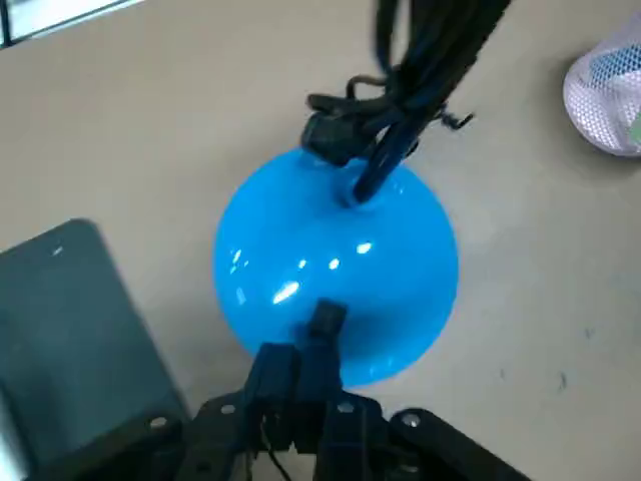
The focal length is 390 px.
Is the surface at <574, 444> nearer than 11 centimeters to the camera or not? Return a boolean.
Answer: false
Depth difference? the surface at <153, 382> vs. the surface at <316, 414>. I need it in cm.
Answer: 10
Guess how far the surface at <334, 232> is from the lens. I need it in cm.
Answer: 22
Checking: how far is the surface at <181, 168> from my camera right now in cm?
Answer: 23
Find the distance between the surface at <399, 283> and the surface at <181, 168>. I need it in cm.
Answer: 14
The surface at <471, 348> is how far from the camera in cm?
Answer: 22
